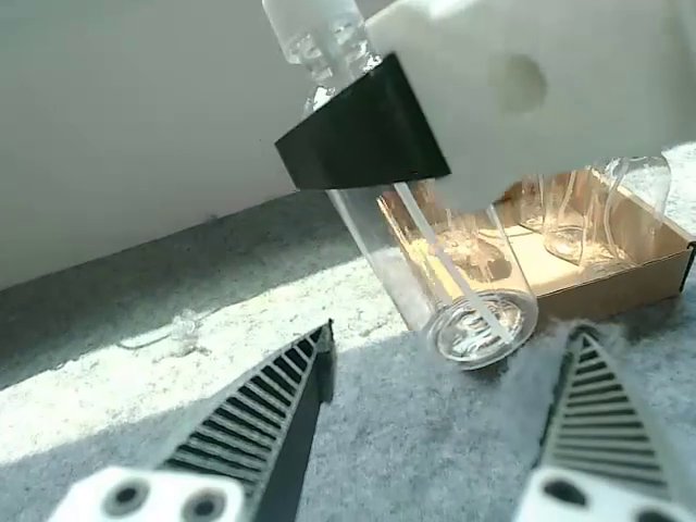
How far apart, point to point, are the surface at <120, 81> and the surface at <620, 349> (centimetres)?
Approximately 42 centimetres.
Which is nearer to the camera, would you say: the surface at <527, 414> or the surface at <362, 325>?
The surface at <527, 414>.
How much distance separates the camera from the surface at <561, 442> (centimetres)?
Approximately 8 centimetres.
